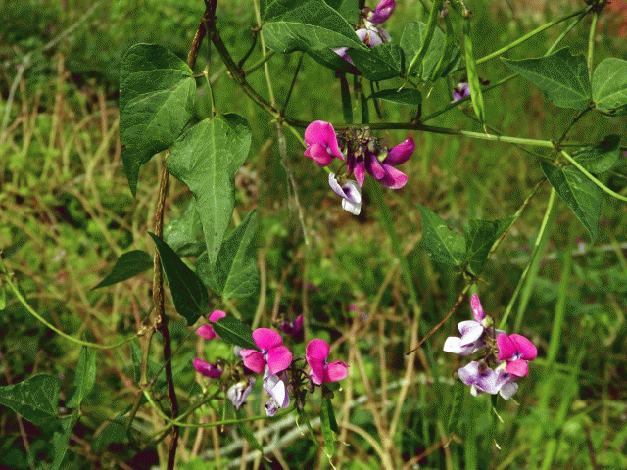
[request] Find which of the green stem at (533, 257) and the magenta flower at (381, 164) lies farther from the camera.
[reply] The green stem
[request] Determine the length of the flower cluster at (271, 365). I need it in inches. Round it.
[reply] 2 inches
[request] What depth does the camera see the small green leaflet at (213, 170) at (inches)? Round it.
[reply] 9 inches
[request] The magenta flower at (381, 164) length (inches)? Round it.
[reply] 1 inch
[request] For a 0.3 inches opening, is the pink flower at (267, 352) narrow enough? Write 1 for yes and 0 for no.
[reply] 0
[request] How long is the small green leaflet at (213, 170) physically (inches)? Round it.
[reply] 2 inches
